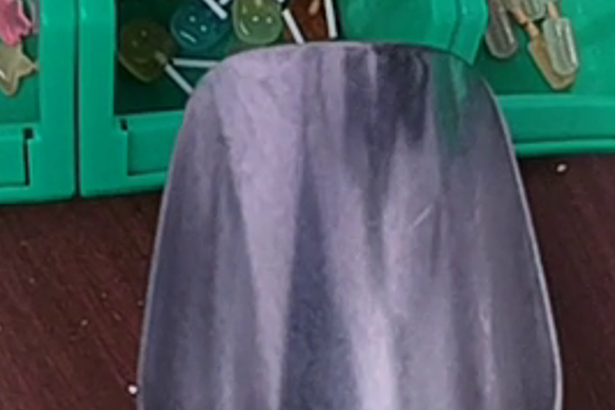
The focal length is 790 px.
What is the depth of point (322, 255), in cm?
10.3
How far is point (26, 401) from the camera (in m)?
0.252
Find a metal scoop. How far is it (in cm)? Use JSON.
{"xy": [354, 374], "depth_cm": 9.5}
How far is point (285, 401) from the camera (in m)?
0.094
